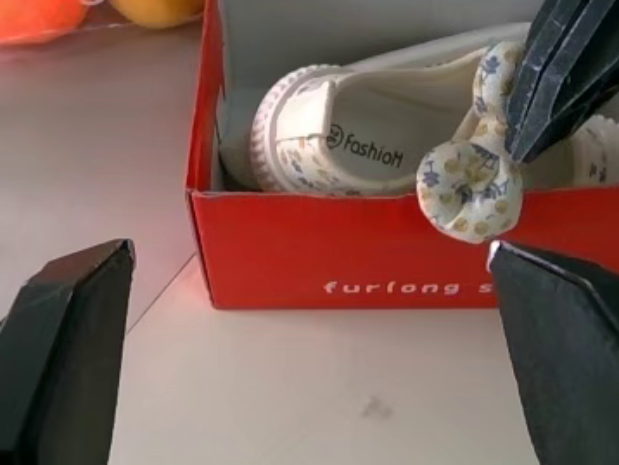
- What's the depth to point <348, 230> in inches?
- Around 9.0 inches
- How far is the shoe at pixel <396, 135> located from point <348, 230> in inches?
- Around 1.7 inches
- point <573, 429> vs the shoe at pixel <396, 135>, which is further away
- The shoe at pixel <396, 135>
